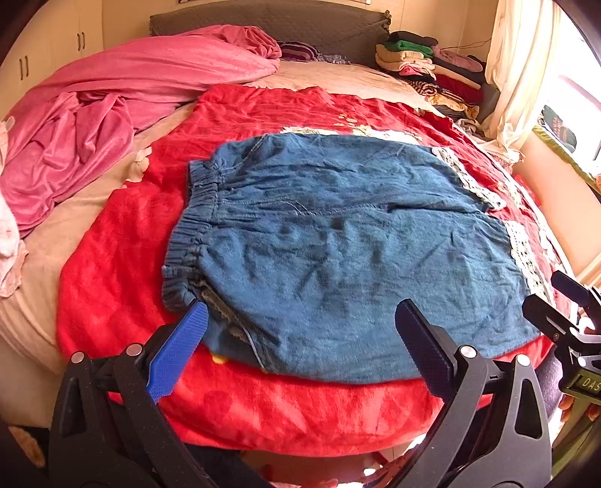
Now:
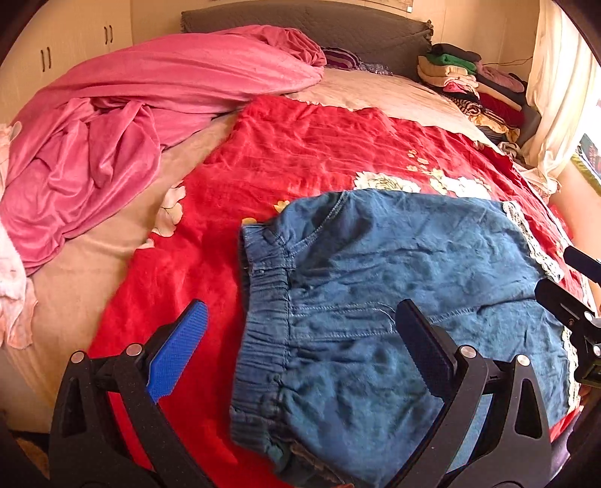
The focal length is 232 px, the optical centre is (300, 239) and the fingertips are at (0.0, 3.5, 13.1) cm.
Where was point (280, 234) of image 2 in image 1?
[214, 161]
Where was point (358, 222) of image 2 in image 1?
[273, 150]
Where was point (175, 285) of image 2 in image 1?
[140, 205]
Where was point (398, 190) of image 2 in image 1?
[315, 134]
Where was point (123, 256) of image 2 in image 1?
[102, 202]
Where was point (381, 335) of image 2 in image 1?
[285, 217]
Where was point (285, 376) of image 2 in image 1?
[203, 235]
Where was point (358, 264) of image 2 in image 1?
[269, 173]
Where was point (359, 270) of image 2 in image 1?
[270, 177]
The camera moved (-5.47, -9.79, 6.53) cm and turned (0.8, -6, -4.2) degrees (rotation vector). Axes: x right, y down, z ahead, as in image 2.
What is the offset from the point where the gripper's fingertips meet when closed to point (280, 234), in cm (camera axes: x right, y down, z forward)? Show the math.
Same point in image 1: (214, 161)
Lens distortion: too large to triangulate
Depth ≈ 21.9 cm
Right of the camera = (x - centre x) × depth / focal length = (280 - 300) × 21.9 / 232 = -1.9 cm
Down from the camera = (y - centre y) × depth / focal length = (234 - 239) × 21.9 / 232 = -0.5 cm
Offset = (right, down, depth) - fingertips = (-1.9, -0.5, 21.9) - (0.0, 3.5, 13.1) = (-1.9, -4.0, 8.8) cm
Between the fingers? no
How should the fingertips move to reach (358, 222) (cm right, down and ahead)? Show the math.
Same point in image 1: (273, 150)
Lens distortion: too large to triangulate
Depth ≈ 22.8 cm
Right of the camera ≈ 5.9 cm
Down from the camera ≈ -1.7 cm
Offset = (right, down, depth) - fingertips = (5.9, -1.7, 22.8) - (0.0, 3.5, 13.1) = (5.9, -5.2, 9.7) cm
Between the fingers? no
